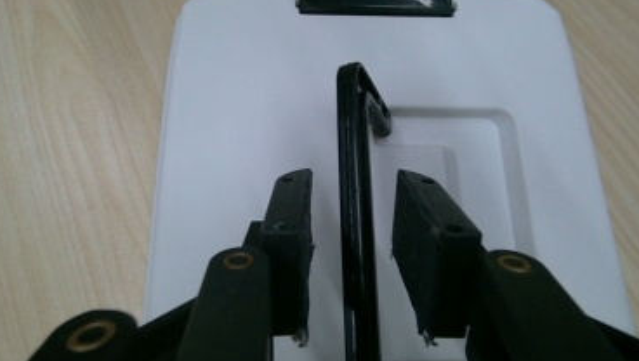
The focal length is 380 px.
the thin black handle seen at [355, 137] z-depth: 10.6 centimetres
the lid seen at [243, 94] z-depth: 15.3 centimetres
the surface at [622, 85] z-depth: 19.7 centimetres
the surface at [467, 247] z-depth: 7.1 centimetres
